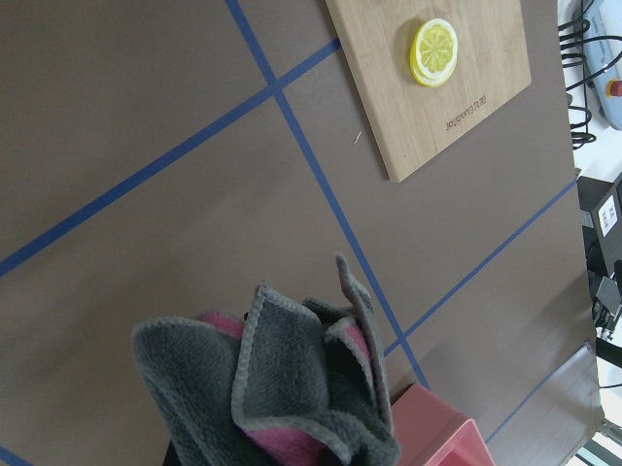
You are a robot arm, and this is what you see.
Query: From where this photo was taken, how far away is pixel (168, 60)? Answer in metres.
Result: 0.368 m
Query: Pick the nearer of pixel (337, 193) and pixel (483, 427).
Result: Pixel (337, 193)
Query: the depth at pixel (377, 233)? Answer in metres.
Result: 0.549 m
